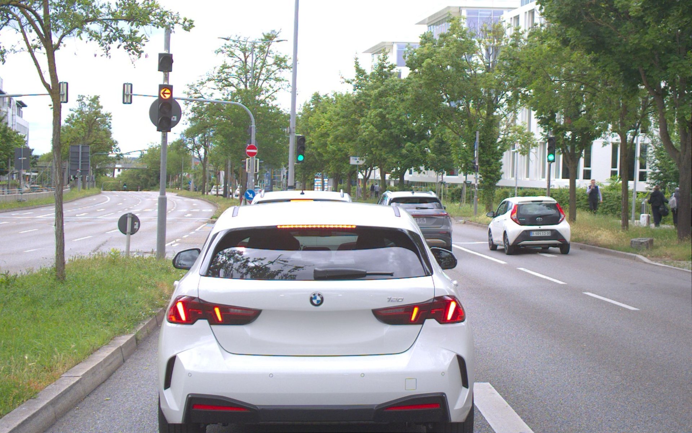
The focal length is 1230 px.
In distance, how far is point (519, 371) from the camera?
1099 centimetres

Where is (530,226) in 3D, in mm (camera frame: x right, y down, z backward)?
(4566, 338, -30136)

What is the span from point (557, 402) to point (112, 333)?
14.3 ft

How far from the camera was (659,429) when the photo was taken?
8269 millimetres

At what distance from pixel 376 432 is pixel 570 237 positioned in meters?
24.2

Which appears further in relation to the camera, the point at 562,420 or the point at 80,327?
the point at 80,327

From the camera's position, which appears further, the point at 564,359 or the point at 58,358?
the point at 564,359

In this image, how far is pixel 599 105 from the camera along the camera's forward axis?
134ft

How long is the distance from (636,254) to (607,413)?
822 inches

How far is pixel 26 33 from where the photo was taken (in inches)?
628

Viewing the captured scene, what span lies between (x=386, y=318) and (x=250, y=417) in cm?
88

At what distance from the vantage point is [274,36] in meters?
79.5

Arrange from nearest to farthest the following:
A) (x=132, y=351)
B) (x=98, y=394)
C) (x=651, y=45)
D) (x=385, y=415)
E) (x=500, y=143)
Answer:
(x=385, y=415)
(x=98, y=394)
(x=132, y=351)
(x=651, y=45)
(x=500, y=143)

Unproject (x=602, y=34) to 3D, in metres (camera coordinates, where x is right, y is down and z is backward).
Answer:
(6.73, -4.59, -32.14)

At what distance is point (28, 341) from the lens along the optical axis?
420 inches

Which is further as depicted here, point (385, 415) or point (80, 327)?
point (80, 327)

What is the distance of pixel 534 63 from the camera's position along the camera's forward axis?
149 feet

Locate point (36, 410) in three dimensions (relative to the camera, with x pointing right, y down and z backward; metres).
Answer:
(-1.96, 1.25, -7.88)

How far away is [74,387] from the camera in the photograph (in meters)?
8.91

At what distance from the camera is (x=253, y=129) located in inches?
2536

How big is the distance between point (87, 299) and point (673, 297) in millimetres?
9105

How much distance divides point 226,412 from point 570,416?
3014mm

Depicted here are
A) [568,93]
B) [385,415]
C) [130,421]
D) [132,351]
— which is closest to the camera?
[385,415]
